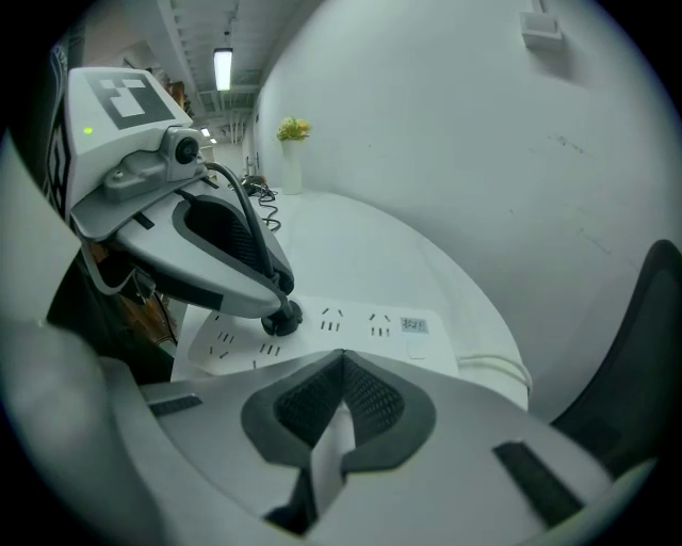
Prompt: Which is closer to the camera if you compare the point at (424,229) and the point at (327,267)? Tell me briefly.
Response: The point at (327,267), by the look of it.

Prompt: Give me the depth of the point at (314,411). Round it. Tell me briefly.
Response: It's 7 cm away.

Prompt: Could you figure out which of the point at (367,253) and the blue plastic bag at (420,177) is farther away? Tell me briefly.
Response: This photo doesn't show any blue plastic bag.

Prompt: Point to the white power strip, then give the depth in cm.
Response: (368,321), 14 cm

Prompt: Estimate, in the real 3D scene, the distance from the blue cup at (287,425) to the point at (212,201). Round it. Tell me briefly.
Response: I don't see any blue cup in this image.

